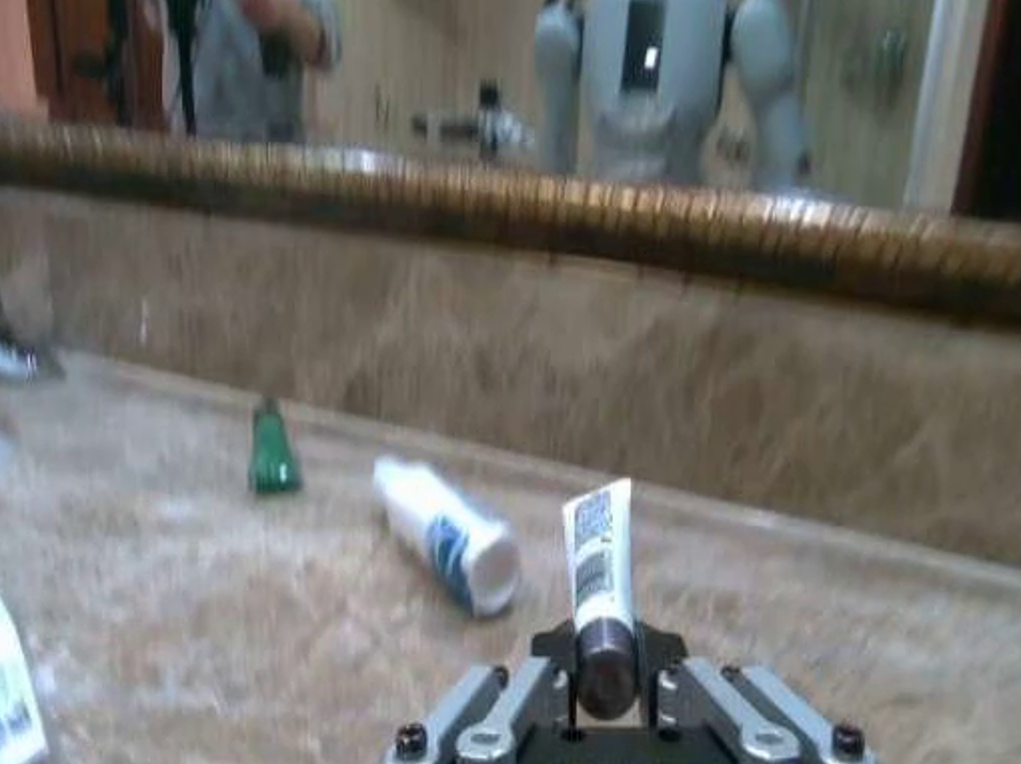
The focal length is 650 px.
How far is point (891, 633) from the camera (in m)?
0.384
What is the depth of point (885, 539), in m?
0.484
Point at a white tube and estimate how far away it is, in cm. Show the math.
Position in the image: (467, 545)
Edge pixels: (418, 555), (474, 504)
Size in pixels = √((474 − 418)² + (555 − 504)²) = 76 px
Actual size ≈ 4.1 cm
Depth = focal length × actual size ÷ size in pixels = 650 × 4.1 ÷ 76 = 35.1 cm
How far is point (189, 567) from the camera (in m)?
0.377
